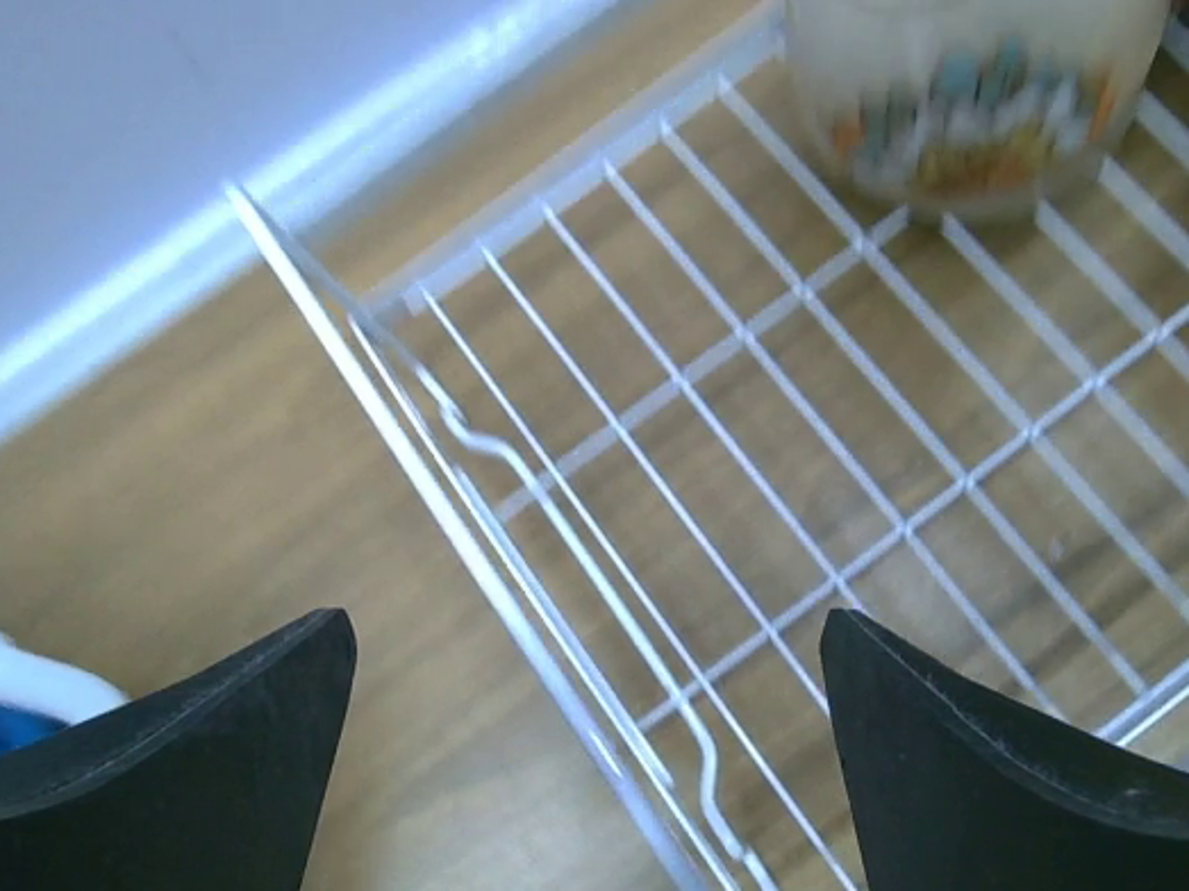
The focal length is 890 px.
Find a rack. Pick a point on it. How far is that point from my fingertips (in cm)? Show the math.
Where the fingertips would meet: pixel (583, 632), depth ≈ 14.9 cm
Rack: pixel (699, 401), depth ≈ 34.6 cm
Ahead = object depth − fingertip depth = 34.6 − 14.9 = 19.7 cm
Right of the fingertips ≈ 3.6 cm
Down from the fingertips ≈ -6.5 cm
Total distance = √(ahead² + right² + down²) = √(19.7² + 3.6² + (-6.5)²) = 21.1 cm
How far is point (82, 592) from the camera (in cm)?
36.5
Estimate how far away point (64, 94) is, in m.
0.323
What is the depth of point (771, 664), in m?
0.325
